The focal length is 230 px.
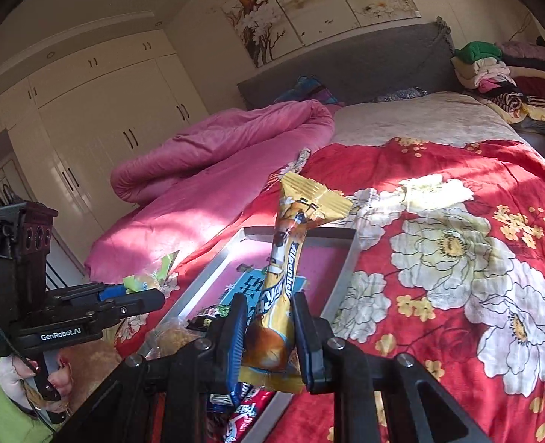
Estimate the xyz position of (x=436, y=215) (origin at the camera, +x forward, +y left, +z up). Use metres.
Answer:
(0.278, -0.241, 0.014)

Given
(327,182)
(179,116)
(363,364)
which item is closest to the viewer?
(363,364)

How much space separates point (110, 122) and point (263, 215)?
238.1 centimetres

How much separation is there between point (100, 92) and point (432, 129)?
282.4 centimetres

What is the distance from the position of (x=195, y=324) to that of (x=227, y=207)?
0.338 metres

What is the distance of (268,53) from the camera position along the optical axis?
196.8 centimetres

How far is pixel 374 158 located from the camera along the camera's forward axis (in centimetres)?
55.7

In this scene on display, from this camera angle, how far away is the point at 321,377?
63 mm

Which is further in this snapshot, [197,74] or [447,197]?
[197,74]

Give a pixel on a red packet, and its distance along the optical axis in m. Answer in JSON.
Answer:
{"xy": [246, 409], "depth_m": 0.151}

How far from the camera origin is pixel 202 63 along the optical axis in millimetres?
2355

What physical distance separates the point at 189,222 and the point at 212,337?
45.8 centimetres

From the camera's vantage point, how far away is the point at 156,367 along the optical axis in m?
0.063

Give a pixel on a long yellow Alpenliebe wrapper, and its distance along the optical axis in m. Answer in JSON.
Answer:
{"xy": [283, 270], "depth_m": 0.095}

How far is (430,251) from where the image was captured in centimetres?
24.2

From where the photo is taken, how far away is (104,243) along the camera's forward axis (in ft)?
1.442

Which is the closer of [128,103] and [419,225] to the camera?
[419,225]

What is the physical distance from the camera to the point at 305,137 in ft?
2.653

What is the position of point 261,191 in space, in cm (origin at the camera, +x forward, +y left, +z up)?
(60.9, 3.0, 7.9)
